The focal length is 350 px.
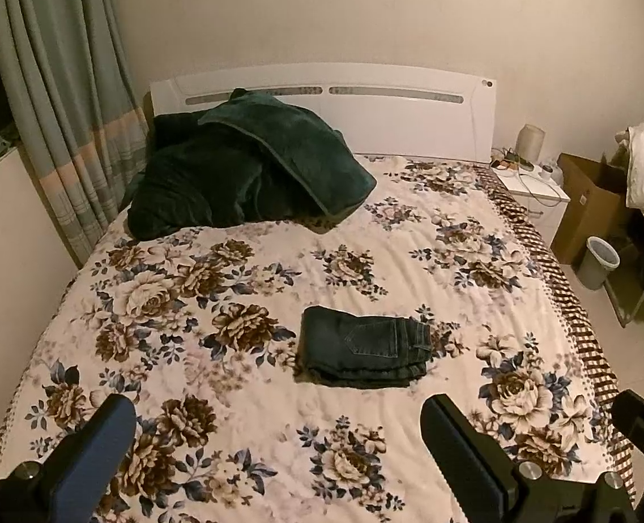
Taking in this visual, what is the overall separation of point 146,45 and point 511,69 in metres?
1.826

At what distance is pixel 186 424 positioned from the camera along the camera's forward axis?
0.637 m

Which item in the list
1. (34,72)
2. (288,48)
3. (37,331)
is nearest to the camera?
(34,72)

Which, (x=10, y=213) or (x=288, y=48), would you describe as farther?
(x=288, y=48)

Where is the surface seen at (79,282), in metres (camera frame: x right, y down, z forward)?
(-0.792, 0.055, 0.936)

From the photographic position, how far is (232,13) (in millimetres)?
1263

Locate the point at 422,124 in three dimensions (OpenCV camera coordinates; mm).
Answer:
(509, -681, 1581)

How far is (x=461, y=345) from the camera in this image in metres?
0.806

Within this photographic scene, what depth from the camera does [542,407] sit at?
0.658 metres

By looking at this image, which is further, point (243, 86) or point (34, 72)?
point (243, 86)

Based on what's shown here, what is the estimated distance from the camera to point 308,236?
3.688ft

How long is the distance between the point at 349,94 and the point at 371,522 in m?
1.634

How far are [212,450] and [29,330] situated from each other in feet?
2.840

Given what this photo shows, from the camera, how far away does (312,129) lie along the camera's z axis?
1202 mm

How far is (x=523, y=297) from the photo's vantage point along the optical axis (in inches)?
36.36

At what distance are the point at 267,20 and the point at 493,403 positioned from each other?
66.01 inches

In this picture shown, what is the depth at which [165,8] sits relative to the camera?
119.3cm

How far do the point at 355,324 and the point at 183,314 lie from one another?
455 mm

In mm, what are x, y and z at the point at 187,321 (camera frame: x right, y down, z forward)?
(-350, 154, 850)

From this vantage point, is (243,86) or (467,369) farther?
(243,86)

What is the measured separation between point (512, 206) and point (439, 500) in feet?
3.966

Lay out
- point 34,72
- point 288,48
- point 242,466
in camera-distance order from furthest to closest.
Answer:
point 288,48
point 34,72
point 242,466

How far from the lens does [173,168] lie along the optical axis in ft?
3.946
